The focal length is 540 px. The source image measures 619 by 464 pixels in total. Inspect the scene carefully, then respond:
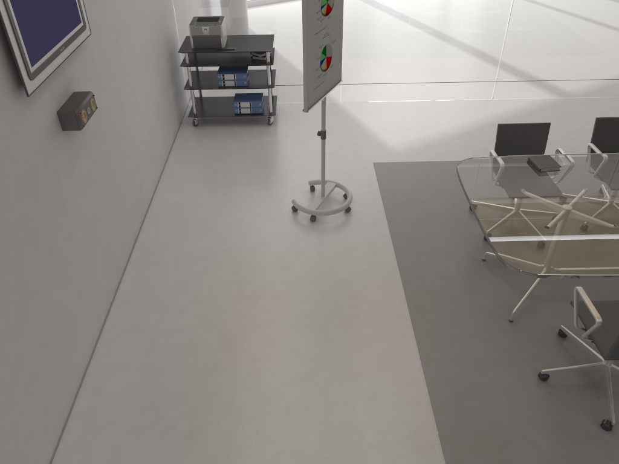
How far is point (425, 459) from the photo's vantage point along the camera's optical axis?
2852 millimetres

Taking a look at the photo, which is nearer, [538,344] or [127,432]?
[127,432]

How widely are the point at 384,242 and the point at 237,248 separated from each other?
1185 millimetres

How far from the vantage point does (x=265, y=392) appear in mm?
3203

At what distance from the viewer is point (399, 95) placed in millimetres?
6566

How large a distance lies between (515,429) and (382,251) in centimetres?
169

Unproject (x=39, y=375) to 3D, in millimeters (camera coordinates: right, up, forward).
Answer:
(-1393, -741, 2766)

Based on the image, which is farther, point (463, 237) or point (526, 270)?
point (463, 237)

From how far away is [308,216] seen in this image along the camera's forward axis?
4658mm

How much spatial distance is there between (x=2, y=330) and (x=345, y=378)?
188 centimetres

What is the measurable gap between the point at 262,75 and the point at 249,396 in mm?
4013

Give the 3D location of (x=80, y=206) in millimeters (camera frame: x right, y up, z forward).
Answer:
(-1419, 156, 3325)

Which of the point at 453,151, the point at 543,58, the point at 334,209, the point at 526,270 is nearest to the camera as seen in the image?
the point at 526,270

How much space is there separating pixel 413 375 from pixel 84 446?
1.92m

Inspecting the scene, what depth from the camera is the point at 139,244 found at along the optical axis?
4360 millimetres

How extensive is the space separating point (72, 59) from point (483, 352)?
3.14 meters

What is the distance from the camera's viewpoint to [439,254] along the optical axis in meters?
4.21

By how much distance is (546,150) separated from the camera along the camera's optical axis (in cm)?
557

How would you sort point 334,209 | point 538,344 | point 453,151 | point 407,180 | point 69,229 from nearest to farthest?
point 69,229
point 538,344
point 334,209
point 407,180
point 453,151

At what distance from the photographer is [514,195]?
3.57m

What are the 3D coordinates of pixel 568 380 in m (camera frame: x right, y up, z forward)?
(1.57, -0.90, 3.25)

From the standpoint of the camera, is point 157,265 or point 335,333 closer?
point 335,333

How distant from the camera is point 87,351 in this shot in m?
3.39
